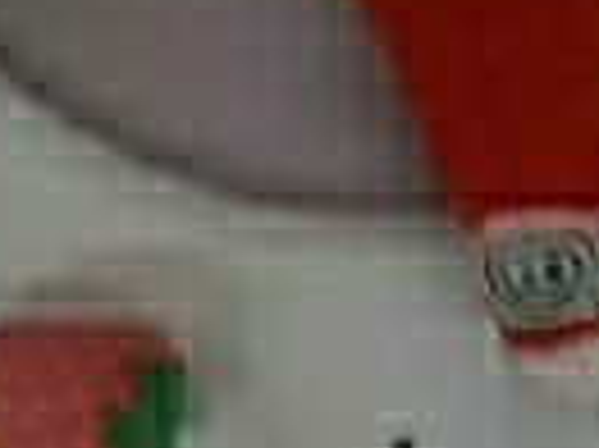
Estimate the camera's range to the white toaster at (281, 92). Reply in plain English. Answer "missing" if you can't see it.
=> missing
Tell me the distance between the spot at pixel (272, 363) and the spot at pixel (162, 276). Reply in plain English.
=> distance from the spot at pixel (272, 363) to the spot at pixel (162, 276) is roughly 1.1in
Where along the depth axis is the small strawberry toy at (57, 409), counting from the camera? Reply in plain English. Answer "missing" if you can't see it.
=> The small strawberry toy at (57, 409) appears at a camera distance of 10.7in.
